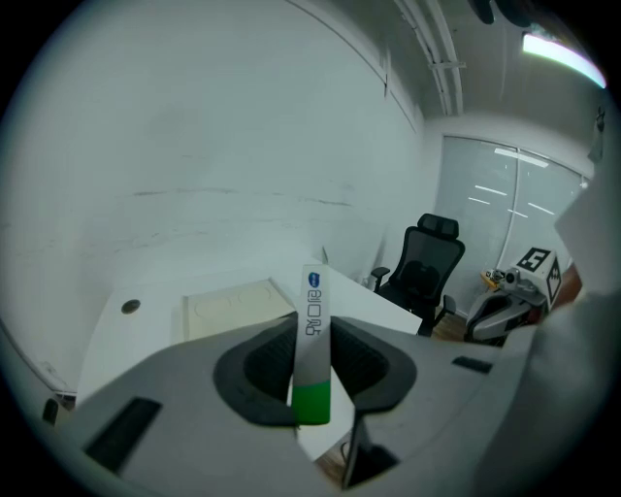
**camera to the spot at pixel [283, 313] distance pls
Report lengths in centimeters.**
Approx. 27.2 cm.

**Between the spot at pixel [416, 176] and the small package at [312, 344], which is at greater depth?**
The spot at pixel [416, 176].

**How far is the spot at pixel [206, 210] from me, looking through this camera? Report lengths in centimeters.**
Approx. 39.0 cm.

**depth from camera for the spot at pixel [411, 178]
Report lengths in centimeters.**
Approx. 131.7 cm.

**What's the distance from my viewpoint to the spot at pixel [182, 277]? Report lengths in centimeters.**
Approx. 39.1 cm.

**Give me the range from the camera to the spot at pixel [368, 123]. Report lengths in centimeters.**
Approx. 68.9 cm.

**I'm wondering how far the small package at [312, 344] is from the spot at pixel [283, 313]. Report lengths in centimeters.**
Approx. 20.6 cm.

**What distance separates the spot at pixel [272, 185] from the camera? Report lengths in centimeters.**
Approx. 50.6 cm.

